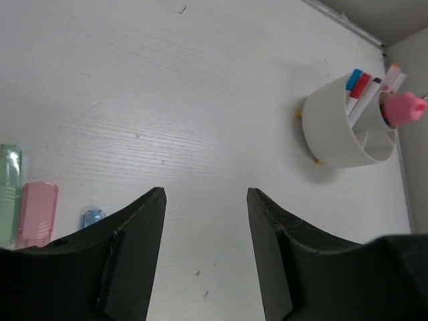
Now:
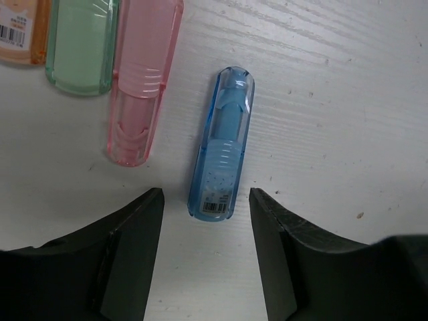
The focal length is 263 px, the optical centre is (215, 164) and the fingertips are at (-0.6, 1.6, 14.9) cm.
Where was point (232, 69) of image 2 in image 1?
[91, 211]
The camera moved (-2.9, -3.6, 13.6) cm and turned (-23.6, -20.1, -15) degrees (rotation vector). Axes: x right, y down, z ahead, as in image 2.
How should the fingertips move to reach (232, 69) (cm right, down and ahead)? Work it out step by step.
Match in image 1: (91, 211)
Lens distortion: small
Corrected for the turn = (91, 211) rotated by (23.6, 20.1, 15) degrees = (196, 82)
Parallax in x = 196 - 232 = -36 px
Pixels from centre = 196 - 215 = -19 px
Depth = (focal length × move right - pixels from centre × move ahead) / parallax = (263 × (-2.9) - (-19) × 13.6) / (-36) = (-762.7 - (-258.4)) / (-36) = -504.3 / (-36) = 14.0 cm
Right of the camera = (x - centre x) × depth / focal length = (232 - 215) × 14.0 / 263 = 0.9 cm
Down from the camera = (y - centre y) × depth / focal length = (69 - 164) × 14.0 / 263 = -5.1 cm
Offset = (right, down, depth) - fingertips = (0.9, -5.1, 14.0) - (-0.6, 1.6, 14.9) = (1.5, -6.7, -0.9) cm
Between the fingers? no
